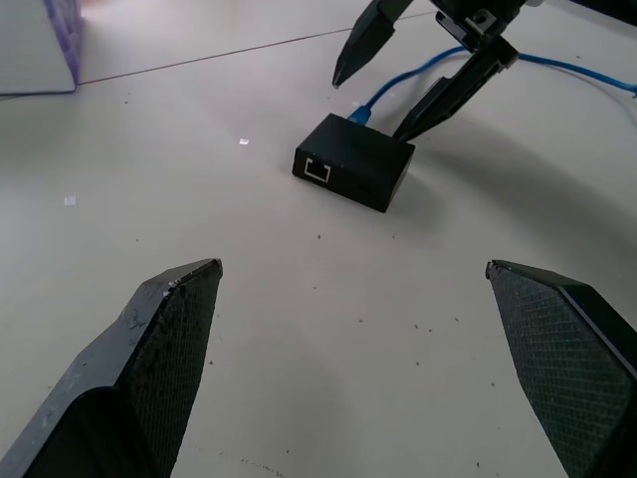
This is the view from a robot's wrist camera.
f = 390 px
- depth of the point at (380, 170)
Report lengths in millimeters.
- 211 mm
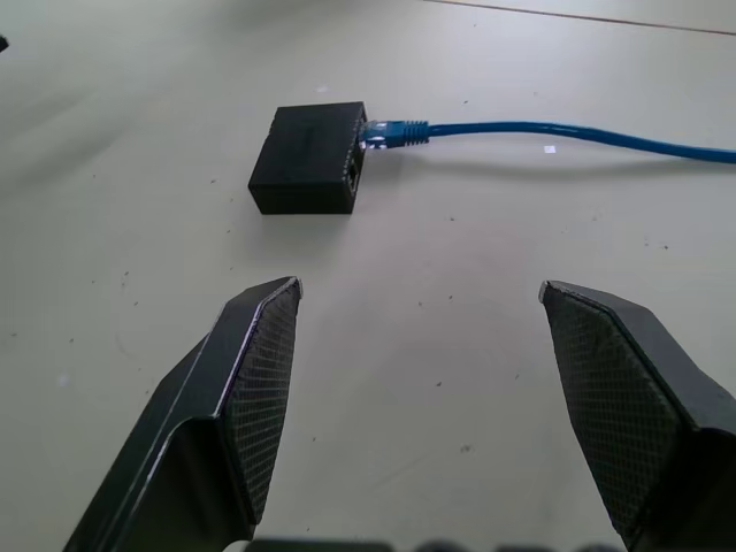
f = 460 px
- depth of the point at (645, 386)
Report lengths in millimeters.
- 63 mm
